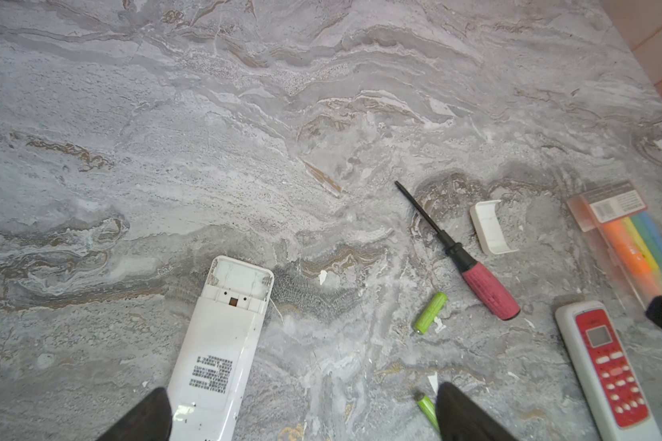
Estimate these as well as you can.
If the image centre were the origin and the x-axis pointed left, would the white remote control located at (595, 351)'s x value be negative or positive? negative
Were the white remote control located at (595, 351) exchanged with an item placed at the very middle of the picture, in which direction, left or right, would the item be carried? right
If you were aiming the camera, would you swing it right or left to put the red-handled screwdriver located at (492, 293) dead centre? right
In photo terms, if a rope tied to the red-handled screwdriver located at (492, 293) is pulled leftwards, does the red-handled screwdriver located at (492, 293) move away from the centre or toward the centre? toward the centre
